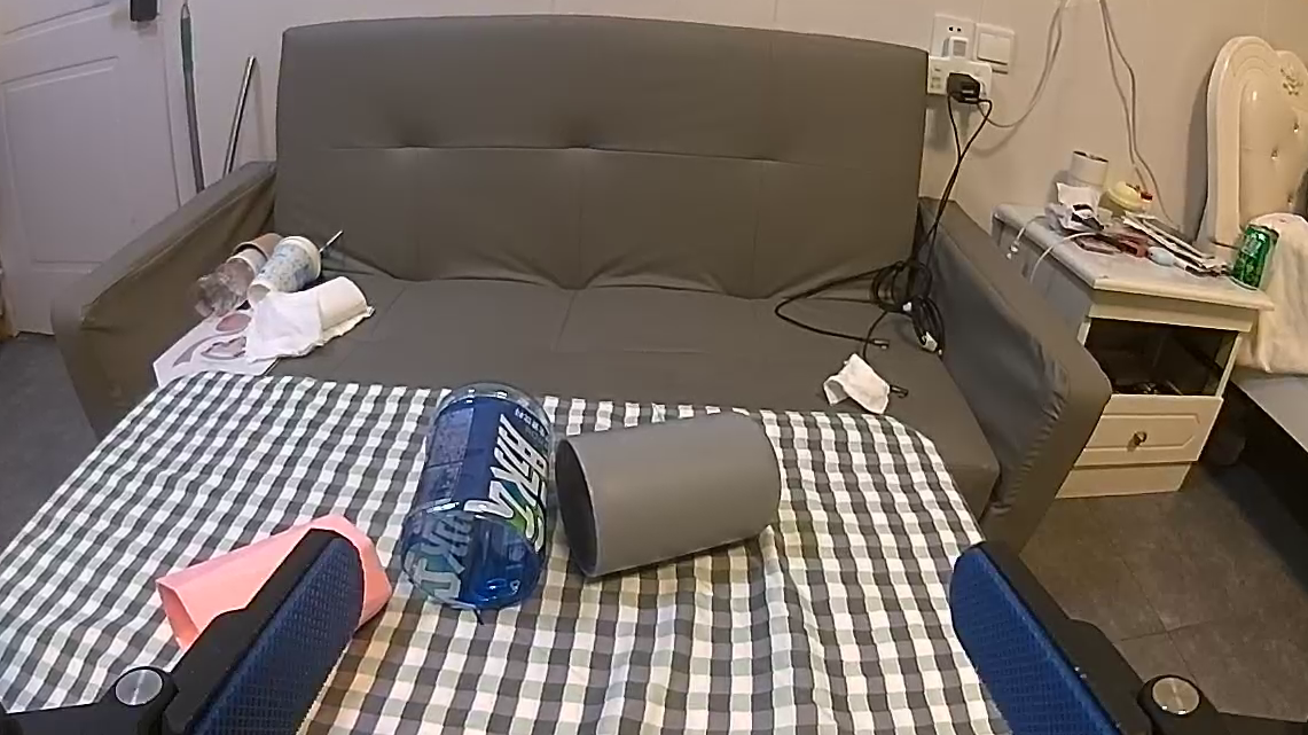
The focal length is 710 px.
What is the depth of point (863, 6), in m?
1.153
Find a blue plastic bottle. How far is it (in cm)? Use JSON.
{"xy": [478, 524], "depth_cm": 29.3}
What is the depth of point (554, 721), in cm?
26.7
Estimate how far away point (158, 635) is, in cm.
26.4
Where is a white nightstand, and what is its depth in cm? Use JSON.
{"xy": [1160, 306], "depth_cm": 100.1}
